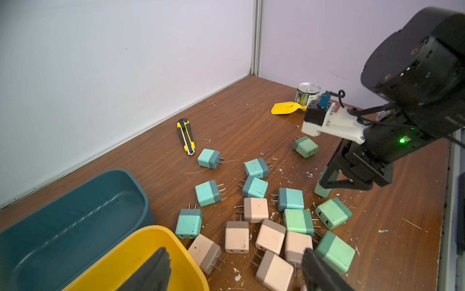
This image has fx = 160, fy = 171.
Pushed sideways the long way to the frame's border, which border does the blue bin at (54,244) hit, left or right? right
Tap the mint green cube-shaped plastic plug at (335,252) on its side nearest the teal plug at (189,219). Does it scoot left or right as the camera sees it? right
